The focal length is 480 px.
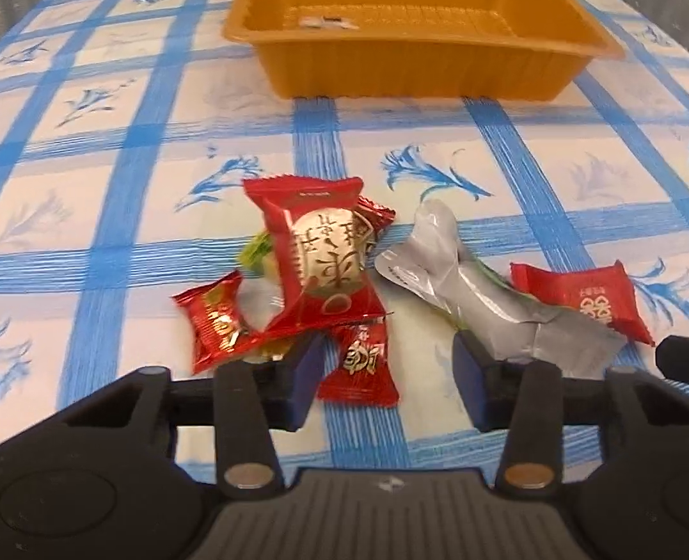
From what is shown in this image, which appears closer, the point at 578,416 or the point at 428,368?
the point at 578,416

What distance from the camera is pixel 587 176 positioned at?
269 millimetres

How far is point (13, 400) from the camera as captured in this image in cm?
17.3

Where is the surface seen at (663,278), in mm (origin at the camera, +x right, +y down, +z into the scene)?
(174, 4, 219)

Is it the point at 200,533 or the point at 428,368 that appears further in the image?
the point at 428,368

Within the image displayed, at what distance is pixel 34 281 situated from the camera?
0.695 feet

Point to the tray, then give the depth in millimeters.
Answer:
[414,74], 291 millimeters

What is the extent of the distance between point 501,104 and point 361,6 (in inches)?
7.33

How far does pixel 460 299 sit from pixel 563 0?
289 millimetres

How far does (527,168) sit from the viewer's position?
0.892ft

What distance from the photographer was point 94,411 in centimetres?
8.1

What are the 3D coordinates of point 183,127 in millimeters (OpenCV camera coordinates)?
(-108, -97, 290)

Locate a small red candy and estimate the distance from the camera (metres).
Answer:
(361, 362), 0.177 metres

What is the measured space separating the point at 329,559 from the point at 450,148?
0.874 ft

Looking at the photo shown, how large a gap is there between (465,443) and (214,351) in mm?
103

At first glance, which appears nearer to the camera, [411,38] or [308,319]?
[308,319]

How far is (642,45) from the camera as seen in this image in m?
0.41

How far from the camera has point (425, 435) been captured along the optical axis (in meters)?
0.18

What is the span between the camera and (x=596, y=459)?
0.537 ft
